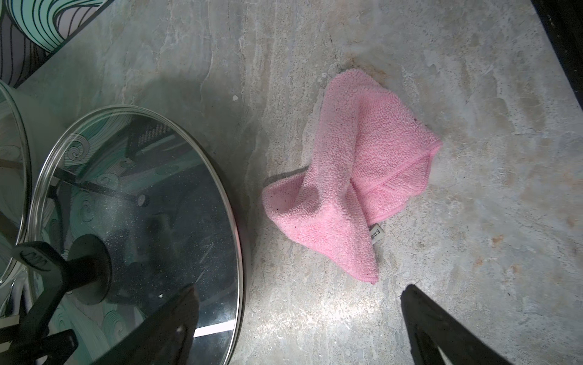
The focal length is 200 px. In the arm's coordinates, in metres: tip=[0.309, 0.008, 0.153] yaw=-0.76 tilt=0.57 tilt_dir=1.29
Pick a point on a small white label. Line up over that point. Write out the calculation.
Small white label: at (375, 235)
Going straight down, the gripper lands at: (329, 242)
Error right in the picture ≈ 0.045 m
Error up in the picture ≈ 0.001 m
Picture right, in the arm's axes = (cos(yaw), sin(yaw)) = (cos(-0.76), sin(-0.76)) = (0.725, -0.689)
Picture up, in the arm's axes = (-sin(yaw), cos(yaw)) = (0.689, 0.725)
Move = error right × picture right + error up × picture up = 0.045 × (0.725, -0.689) + 0.001 × (0.689, 0.725) = (0.033, -0.030) m
New position = tip + move = (0.309, 0.008) + (0.033, -0.030) = (0.342, -0.022) m
Length of the move = √(0.033² + (-0.030)²) = 0.045 m
Lined up to begin with (within 0.02 m)? 0.045 ≥ 0.02, so no
